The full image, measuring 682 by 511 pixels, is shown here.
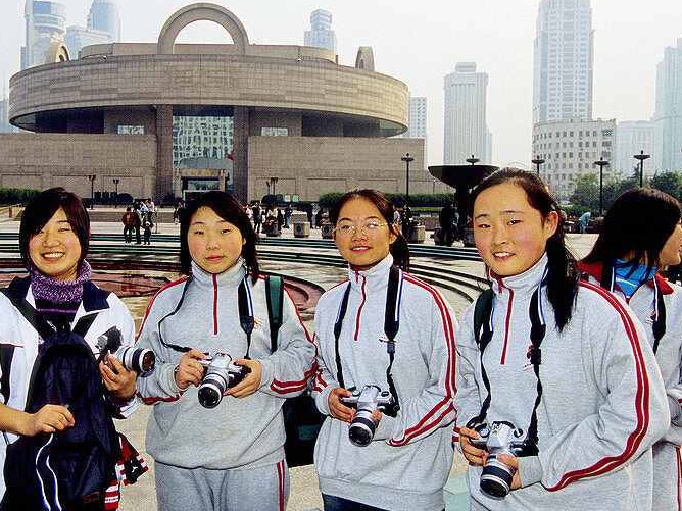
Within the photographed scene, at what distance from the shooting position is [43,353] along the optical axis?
208 centimetres

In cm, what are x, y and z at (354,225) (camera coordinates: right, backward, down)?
(5, -261, -12)

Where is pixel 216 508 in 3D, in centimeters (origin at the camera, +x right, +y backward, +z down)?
(-50, -260, 100)

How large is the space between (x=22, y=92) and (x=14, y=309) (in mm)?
67886

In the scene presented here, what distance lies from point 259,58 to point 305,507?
57.3 metres

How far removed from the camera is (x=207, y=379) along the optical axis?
2163 millimetres

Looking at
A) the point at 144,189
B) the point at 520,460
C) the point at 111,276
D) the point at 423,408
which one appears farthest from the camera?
the point at 144,189

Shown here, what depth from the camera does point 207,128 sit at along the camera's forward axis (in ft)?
212

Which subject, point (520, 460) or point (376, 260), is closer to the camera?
point (520, 460)

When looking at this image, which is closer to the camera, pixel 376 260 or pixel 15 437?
pixel 15 437

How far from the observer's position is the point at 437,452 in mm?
2504

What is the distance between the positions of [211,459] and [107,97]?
59811 mm

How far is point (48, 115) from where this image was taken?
206ft

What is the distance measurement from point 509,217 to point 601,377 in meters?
0.54

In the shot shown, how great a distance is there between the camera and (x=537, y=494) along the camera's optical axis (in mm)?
2103

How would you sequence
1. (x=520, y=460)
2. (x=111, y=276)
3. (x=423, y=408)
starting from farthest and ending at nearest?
(x=111, y=276), (x=423, y=408), (x=520, y=460)

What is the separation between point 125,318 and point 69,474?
1.92 feet

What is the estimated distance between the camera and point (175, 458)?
2538 mm

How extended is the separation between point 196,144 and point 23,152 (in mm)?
16668

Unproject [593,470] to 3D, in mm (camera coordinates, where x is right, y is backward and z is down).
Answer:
(695, -1968, 596)

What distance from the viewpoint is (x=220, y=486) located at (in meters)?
2.57

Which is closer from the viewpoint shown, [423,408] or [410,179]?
[423,408]

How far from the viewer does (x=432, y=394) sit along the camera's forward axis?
2.43m
